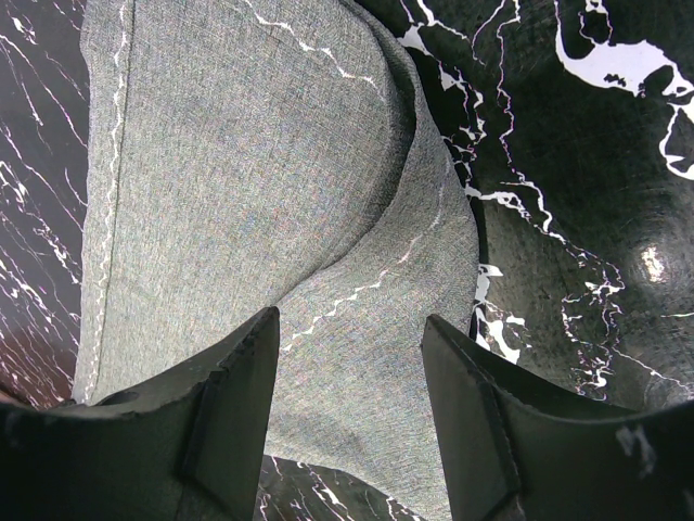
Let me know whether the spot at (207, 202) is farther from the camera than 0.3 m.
No
